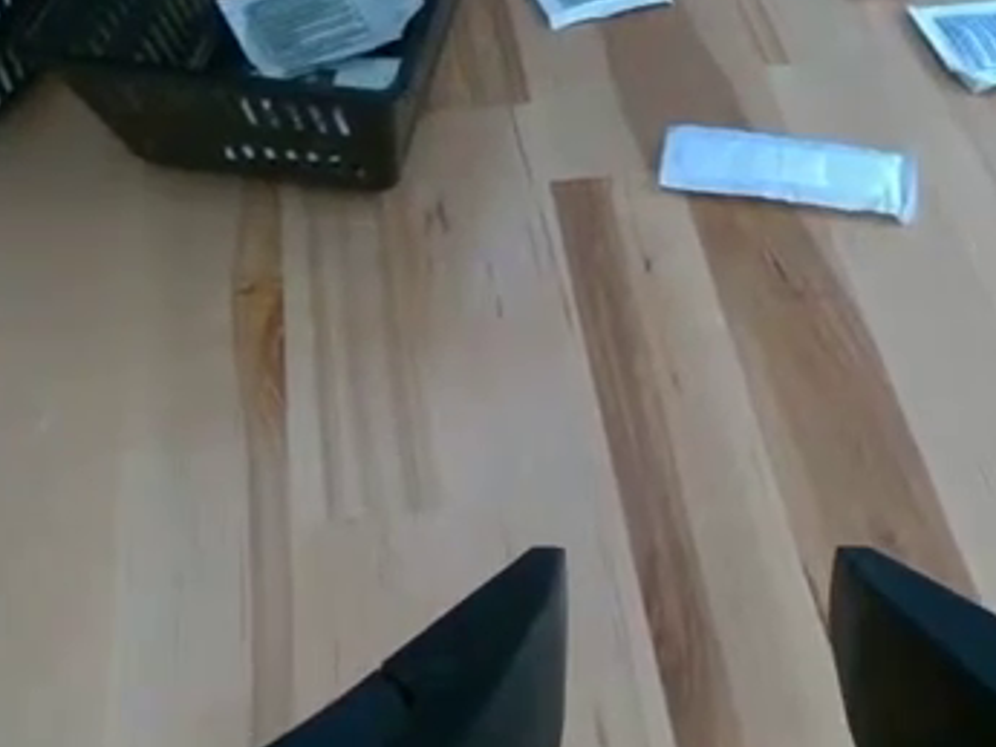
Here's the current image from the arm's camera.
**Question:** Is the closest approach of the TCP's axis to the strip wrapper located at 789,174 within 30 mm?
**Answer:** no

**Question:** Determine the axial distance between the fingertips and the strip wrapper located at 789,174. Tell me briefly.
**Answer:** Looks like 237 mm.

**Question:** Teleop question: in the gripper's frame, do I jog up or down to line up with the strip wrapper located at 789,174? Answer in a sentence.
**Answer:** It's up.

